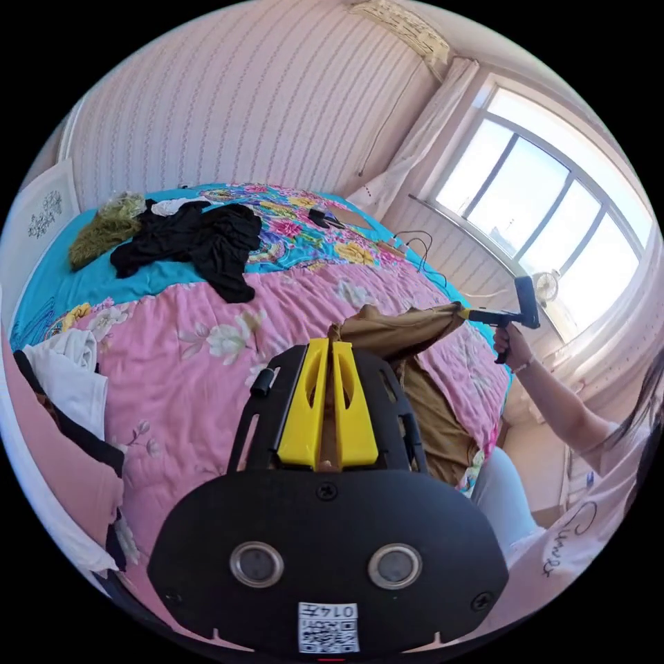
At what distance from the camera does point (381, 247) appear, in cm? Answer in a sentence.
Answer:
Point (381, 247) is at a depth of 98 cm.
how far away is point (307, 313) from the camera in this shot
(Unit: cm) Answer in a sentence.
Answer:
Measured from the camera, point (307, 313) is 46 cm away.
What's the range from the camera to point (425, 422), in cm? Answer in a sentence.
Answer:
From the viewpoint of this photo, point (425, 422) is 39 cm away.
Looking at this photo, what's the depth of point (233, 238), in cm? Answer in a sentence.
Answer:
Along the camera's viewing axis, point (233, 238) is 54 cm out.
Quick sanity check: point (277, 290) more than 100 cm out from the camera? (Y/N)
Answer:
N
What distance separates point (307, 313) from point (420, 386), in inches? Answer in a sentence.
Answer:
Taking depth into account, point (307, 313) and point (420, 386) are 13 in apart.
